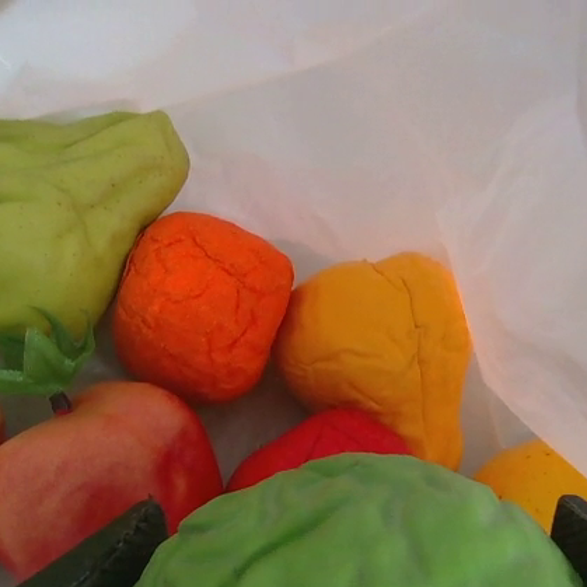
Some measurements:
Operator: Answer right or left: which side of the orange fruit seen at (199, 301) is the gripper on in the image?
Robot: Right.
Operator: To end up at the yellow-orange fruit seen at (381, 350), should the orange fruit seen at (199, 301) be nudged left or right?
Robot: Right.
